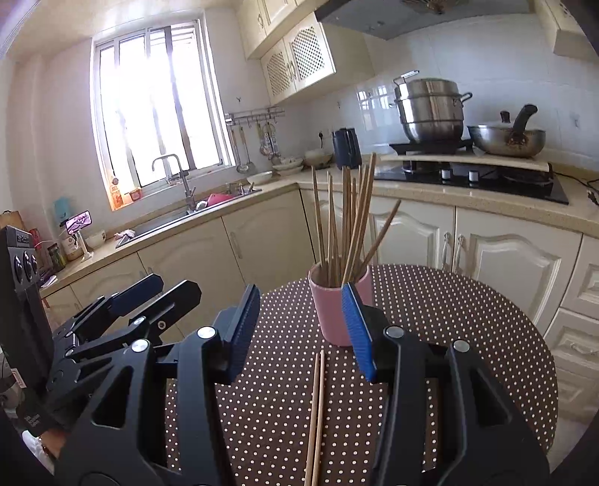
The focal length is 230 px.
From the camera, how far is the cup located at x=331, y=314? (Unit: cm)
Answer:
approx. 27.3 centimeters
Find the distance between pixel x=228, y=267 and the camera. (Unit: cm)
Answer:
approx. 103.8 centimeters
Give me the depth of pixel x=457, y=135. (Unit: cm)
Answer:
approx. 64.2 centimeters
